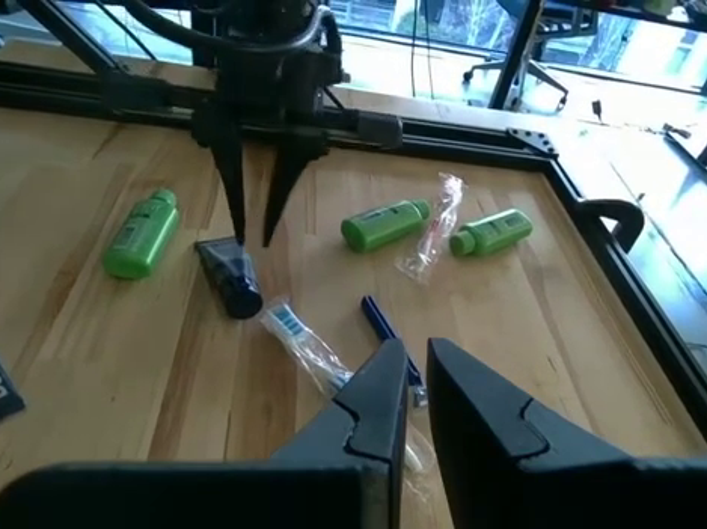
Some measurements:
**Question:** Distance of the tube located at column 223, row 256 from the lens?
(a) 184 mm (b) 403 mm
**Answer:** b

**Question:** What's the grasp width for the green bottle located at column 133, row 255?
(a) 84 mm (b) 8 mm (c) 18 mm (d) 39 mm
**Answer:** d

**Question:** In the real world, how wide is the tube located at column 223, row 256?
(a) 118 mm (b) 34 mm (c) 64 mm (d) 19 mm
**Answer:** b

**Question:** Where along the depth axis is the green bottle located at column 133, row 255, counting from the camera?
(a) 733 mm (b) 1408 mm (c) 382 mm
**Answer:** c

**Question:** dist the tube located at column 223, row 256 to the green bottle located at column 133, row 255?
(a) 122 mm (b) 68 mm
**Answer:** b

